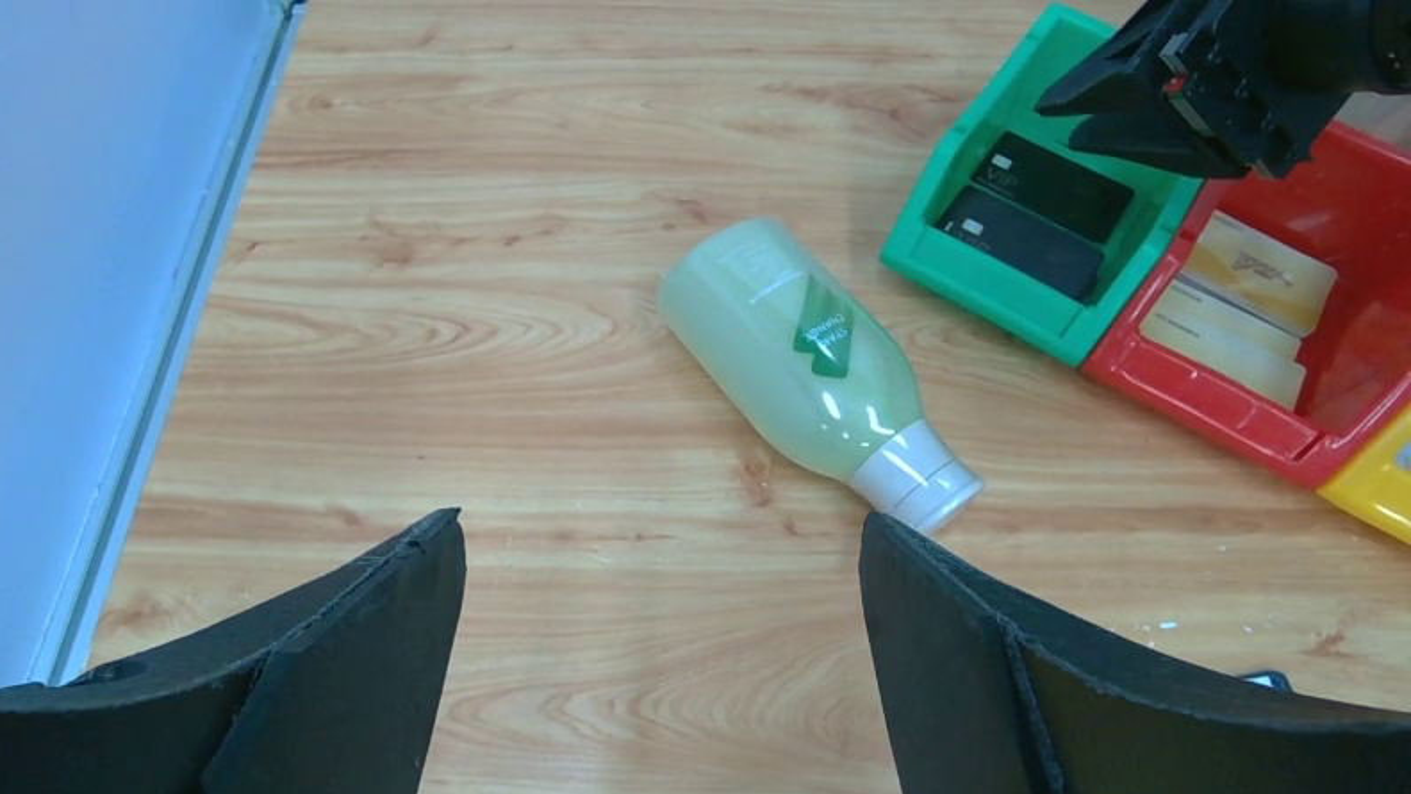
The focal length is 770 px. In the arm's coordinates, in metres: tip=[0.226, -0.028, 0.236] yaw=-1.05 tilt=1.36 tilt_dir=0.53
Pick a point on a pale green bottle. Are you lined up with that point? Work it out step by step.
Pale green bottle: pixel (789, 343)
Going straight down, the gripper lands at: (673, 702)
Error right in the picture ~ 0.054 m
Error up in the picture ~ 0.153 m
Picture right, in the arm's axes = (cos(yaw), sin(yaw)) = (cos(-1.05), sin(-1.05)) = (0.498, -0.867)
Picture up, in the arm's axes = (-sin(yaw), cos(yaw)) = (0.867, 0.498)
Move = error right * picture right + error up * picture up = 0.054 * (0.498, -0.867) + 0.153 * (0.867, 0.498) = (0.160, 0.029) m
Target = tip + move = (0.226, -0.028) + (0.160, 0.029) = (0.386, 0.001) m
Distance to move = sqrt(0.160**2 + 0.029**2) = 0.163 m
Lined up (within 0.02 m)? 0.163 >= 0.02, so no
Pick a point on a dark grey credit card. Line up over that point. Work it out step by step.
Dark grey credit card: pixel (1024, 173)
Going straight down, the gripper lands at: (673, 702)
Error right in the picture ~ 0.221 m
Error up in the picture ~ 0.315 m
Picture right, in the arm's axes = (cos(yaw), sin(yaw)) = (cos(-1.05), sin(-1.05)) = (0.498, -0.867)
Picture up, in the arm's axes = (-sin(yaw), cos(yaw)) = (0.867, 0.498)
Move = error right * picture right + error up * picture up = 0.221 * (0.498, -0.867) + 0.315 * (0.867, 0.498) = (0.383, -0.035) m
Target = tip + move = (0.226, -0.028) + (0.383, -0.035) = (0.609, -0.063) m
Distance to move = sqrt(0.383**2 + (-0.035)**2) = 0.385 m
Lined up before moving (within 0.02 m)? 0.385 >= 0.02, so no
